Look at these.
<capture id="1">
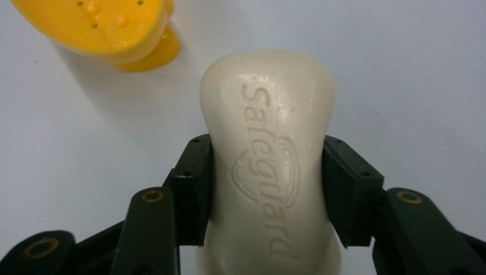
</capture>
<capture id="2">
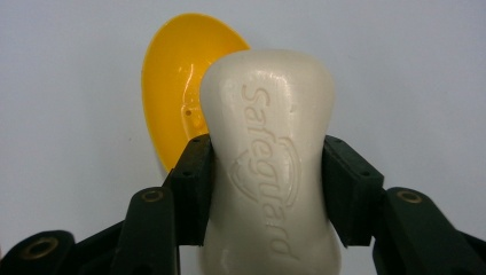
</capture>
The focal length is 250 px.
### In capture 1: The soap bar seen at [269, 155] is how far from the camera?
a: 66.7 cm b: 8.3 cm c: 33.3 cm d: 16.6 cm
b

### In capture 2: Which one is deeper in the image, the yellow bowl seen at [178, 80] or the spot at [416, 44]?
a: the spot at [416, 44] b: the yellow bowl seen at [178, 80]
a

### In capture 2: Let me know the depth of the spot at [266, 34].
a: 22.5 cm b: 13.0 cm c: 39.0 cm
a

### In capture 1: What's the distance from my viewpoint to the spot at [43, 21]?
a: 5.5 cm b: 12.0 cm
b

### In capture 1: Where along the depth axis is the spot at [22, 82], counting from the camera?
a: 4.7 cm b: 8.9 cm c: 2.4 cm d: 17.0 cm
d

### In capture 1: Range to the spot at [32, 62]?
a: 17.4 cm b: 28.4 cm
a

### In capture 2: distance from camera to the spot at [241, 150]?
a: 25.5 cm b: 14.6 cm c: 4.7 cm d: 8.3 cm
d

